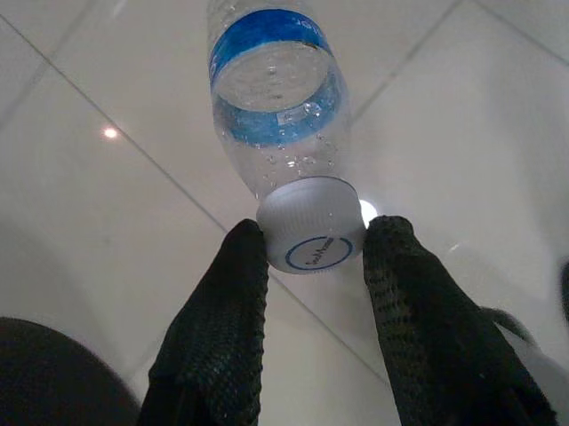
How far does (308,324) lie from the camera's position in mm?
579

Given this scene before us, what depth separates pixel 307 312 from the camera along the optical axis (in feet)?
1.902

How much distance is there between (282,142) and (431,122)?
52.0 centimetres

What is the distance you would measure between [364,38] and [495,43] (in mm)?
203

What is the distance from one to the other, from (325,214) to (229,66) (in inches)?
2.83

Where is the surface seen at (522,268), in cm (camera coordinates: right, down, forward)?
(35.7, 8.6, 54.8)

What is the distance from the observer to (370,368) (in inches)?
22.37

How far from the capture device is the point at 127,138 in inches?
25.83

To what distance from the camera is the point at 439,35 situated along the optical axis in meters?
0.573

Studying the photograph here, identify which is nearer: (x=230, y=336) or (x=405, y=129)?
(x=230, y=336)

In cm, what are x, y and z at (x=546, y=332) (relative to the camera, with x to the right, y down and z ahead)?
(38.7, 18.0, 53.9)

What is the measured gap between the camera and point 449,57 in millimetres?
571

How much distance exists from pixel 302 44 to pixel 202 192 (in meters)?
0.521

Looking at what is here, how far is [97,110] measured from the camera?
0.678 meters

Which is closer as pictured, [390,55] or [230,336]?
[230,336]

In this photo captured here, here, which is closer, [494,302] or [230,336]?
[230,336]

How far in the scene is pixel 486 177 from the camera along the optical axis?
1.832ft
